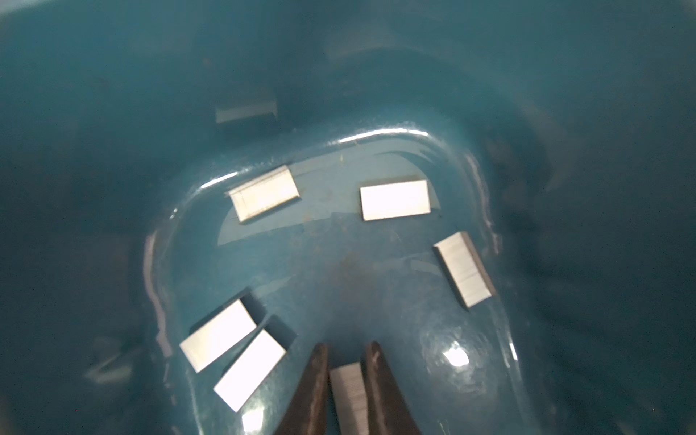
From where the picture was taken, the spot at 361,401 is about 0.091 m away.
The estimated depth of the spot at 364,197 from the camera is 0.094 m.
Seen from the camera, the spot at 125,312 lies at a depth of 0.086 m.
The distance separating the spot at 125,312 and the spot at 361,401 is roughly 0.090 m.
